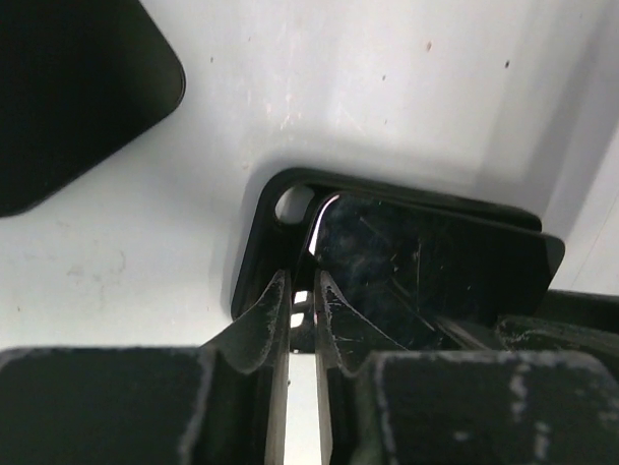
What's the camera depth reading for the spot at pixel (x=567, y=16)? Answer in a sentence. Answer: The spot at pixel (x=567, y=16) appears at a camera distance of 16.0 centimeters.
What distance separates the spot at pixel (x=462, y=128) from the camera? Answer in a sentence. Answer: Seen from the camera, the spot at pixel (x=462, y=128) lies at a depth of 16.5 centimeters.
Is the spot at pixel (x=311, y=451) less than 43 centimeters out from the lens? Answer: yes
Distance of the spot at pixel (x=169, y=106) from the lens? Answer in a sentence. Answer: The range from the camera to the spot at pixel (x=169, y=106) is 11.3 centimeters.
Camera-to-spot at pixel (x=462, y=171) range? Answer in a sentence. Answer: The spot at pixel (x=462, y=171) appears at a camera distance of 17.5 centimeters.
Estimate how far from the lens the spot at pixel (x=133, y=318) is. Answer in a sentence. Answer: Relative to the camera, the spot at pixel (x=133, y=318) sits at a depth of 14.6 centimeters.
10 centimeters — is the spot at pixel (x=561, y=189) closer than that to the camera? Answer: no
